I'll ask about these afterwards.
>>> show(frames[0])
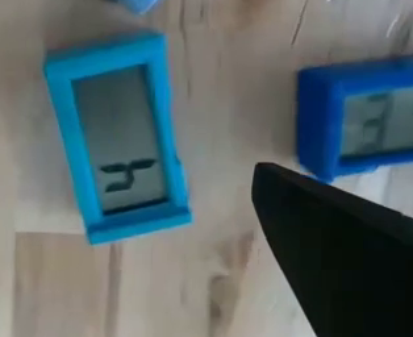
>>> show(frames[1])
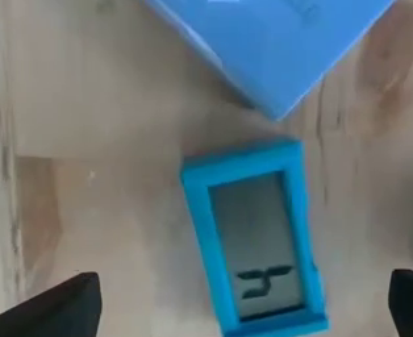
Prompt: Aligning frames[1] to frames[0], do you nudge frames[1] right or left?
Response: left

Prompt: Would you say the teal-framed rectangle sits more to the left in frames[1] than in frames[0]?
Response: no

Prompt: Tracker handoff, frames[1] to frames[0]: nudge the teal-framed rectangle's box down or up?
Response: up

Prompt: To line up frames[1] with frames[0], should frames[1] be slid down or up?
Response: up

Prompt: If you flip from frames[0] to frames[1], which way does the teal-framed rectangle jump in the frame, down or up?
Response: down

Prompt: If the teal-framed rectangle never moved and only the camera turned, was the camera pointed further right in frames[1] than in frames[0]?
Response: no

